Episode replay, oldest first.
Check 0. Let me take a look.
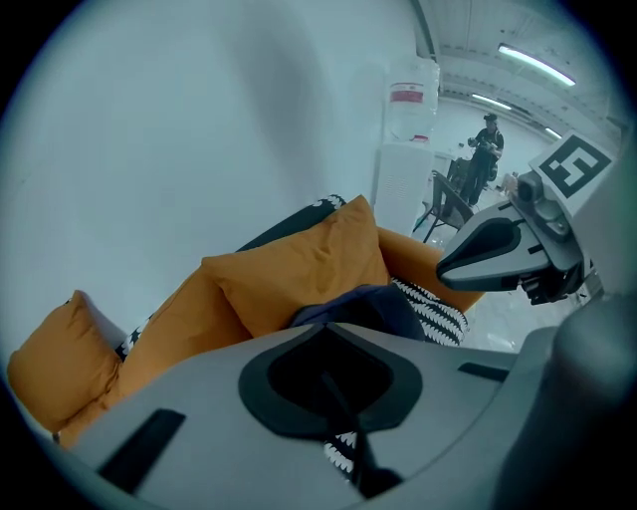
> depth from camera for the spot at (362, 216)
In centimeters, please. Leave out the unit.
45.6
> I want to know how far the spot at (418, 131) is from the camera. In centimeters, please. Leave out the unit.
58.9
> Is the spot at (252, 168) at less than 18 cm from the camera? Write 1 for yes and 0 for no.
0
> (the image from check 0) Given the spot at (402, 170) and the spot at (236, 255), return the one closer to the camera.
spot at (236, 255)
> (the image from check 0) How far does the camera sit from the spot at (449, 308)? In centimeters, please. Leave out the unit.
48.6
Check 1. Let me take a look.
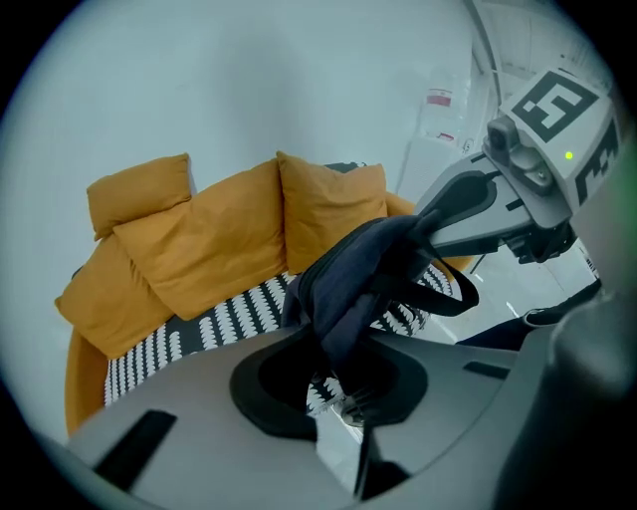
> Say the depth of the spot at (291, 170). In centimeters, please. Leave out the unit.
38.1
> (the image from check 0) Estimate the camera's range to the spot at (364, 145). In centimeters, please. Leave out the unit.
61.6
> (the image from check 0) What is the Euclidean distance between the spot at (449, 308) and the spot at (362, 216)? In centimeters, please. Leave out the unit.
52.7
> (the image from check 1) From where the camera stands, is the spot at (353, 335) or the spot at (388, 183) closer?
spot at (353, 335)
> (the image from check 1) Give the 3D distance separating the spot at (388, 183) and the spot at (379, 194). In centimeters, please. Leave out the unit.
48.6
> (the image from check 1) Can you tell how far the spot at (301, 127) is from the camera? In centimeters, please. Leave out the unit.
46.7
